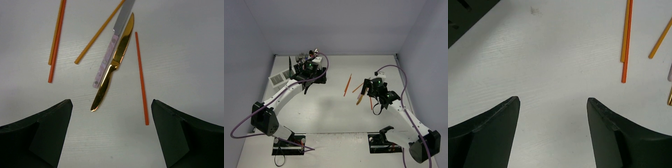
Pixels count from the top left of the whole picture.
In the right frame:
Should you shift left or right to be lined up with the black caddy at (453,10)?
Left.

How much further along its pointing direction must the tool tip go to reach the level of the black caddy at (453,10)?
4.5 inches.

